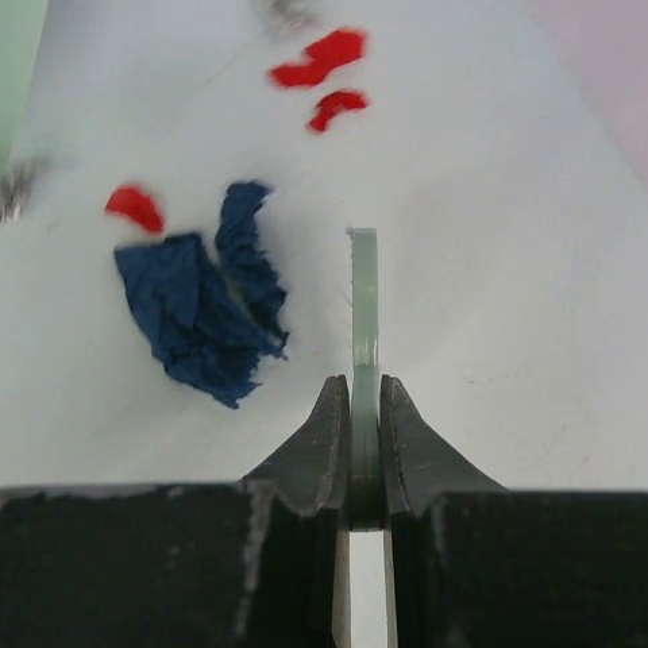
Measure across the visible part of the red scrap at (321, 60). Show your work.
Real size ~ 2.5 cm
Endpoints: (311, 44), (329, 73)
Apparent size = sqrt((329 - 311)**2 + (73 - 44)**2) = 34 px
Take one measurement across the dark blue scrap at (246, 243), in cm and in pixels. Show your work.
Real size ~ 9.3 cm
Endpoints: (237, 182), (259, 325)
Apparent size = sqrt((259 - 237)**2 + (325 - 182)**2) = 145 px
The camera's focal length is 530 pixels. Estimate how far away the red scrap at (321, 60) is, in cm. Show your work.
Depth = focal length * real size / apparent size = 530 * 2.5 / 34 = 39.0 cm
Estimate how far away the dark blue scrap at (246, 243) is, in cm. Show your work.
Depth = focal length * real size / apparent size = 530 * 9.3 / 145 = 34.0 cm
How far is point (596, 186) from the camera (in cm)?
50.3
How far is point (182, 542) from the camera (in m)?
0.033
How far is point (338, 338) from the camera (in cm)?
37.0
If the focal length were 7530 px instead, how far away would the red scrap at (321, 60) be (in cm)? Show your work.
Depth = focal length * real size / apparent size = 7530 * 2.5 / 34 = 553.7 cm
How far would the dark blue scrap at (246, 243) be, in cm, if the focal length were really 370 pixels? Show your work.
Depth = focal length * real size / apparent size = 370 * 9.3 / 145 = 23.7 cm
